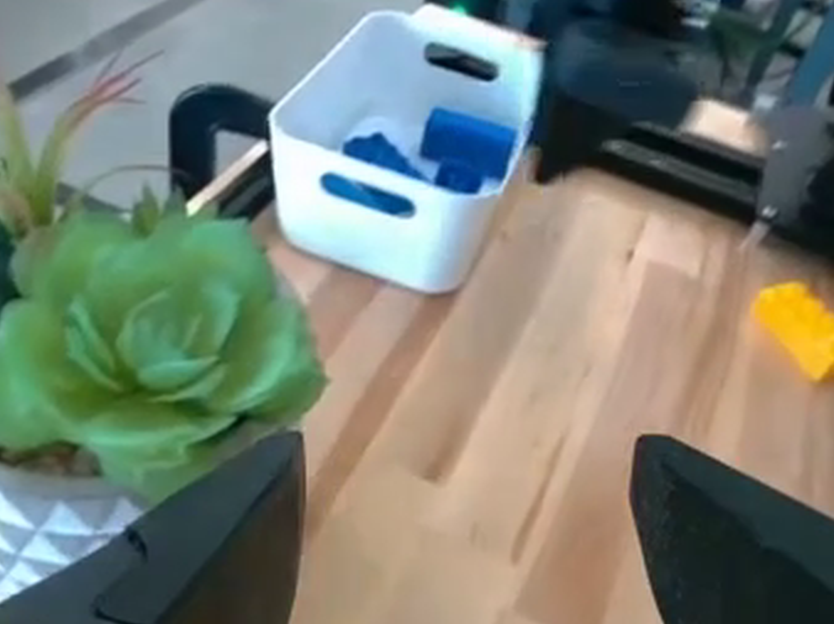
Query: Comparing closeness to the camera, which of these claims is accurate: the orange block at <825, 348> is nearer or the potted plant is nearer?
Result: the potted plant is nearer
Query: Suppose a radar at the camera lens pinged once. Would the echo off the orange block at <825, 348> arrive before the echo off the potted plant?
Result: no
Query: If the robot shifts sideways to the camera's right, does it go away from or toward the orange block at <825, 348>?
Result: toward
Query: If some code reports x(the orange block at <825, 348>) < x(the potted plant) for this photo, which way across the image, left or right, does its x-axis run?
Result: left
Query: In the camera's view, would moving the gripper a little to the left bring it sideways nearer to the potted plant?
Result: yes
